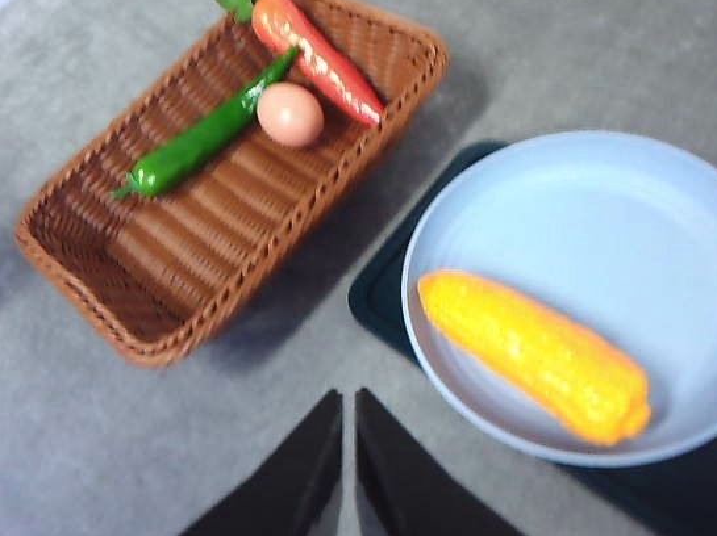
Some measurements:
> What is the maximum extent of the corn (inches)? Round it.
Approximately 5 in
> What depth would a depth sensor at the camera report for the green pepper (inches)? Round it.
Approximately 18 in
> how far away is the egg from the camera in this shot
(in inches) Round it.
Approximately 17 in
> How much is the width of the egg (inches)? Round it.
Approximately 2 in
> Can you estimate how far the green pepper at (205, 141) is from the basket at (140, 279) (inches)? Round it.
Approximately 5 in
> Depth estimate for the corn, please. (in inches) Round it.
Approximately 12 in
